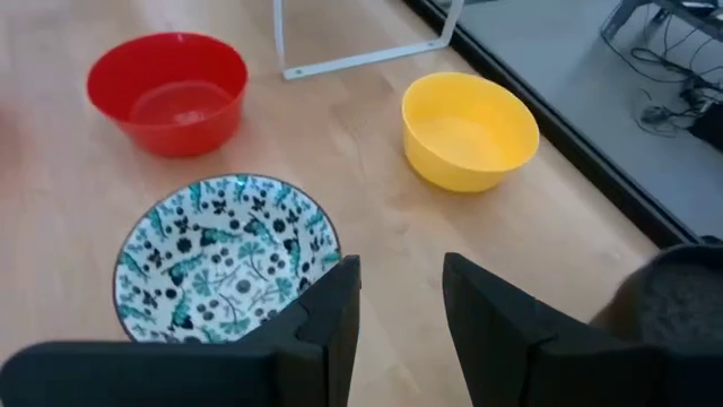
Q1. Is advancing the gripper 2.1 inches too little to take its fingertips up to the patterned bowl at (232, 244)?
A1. Yes

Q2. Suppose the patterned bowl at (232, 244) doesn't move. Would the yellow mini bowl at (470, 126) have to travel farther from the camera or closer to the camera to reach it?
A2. closer

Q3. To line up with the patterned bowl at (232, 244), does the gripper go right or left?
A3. left

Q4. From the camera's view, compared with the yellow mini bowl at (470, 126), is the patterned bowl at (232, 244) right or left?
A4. left

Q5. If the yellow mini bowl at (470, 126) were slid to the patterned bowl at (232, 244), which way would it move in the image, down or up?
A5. down

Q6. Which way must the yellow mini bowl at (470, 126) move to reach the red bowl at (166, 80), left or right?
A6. left

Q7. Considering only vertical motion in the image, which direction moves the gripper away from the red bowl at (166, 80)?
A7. down

